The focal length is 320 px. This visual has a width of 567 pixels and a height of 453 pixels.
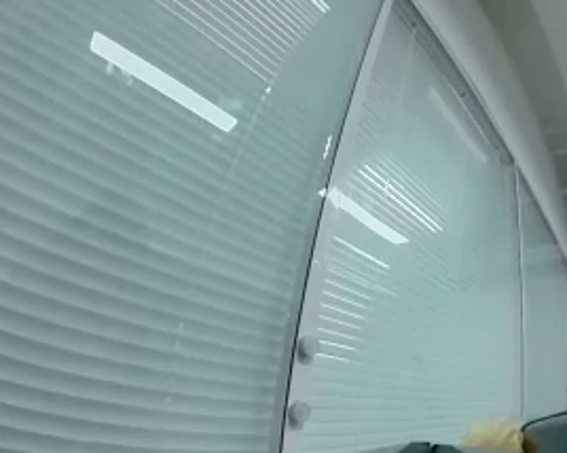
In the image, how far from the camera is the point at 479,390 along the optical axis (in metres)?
0.731

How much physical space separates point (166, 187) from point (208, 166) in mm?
70

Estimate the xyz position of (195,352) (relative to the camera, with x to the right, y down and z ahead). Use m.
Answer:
(-0.117, 0.151, 0.407)

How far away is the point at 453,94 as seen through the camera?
1109 mm

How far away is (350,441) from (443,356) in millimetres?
353

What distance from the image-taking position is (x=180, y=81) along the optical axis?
19.25 inches

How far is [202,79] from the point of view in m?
0.510

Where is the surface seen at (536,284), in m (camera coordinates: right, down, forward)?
(1.270, 0.264, 1.272)

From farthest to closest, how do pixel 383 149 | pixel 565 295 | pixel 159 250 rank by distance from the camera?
1. pixel 565 295
2. pixel 383 149
3. pixel 159 250

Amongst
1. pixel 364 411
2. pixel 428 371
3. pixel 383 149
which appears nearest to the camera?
pixel 364 411

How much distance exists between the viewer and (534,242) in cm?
138.2

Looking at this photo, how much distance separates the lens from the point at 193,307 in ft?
1.392

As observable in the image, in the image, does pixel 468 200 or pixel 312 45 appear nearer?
pixel 312 45

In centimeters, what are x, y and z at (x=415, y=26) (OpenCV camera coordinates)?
(40.6, -74.9, 104.8)

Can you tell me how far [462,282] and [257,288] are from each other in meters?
0.637

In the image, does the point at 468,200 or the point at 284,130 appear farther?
the point at 468,200

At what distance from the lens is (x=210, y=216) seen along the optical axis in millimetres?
470

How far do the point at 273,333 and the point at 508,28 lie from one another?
254.4 cm

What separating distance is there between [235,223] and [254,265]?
0.214ft

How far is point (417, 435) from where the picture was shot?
0.556 m

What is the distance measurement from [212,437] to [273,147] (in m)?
0.435

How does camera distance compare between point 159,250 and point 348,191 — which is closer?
point 159,250

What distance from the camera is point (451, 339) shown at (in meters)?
0.710
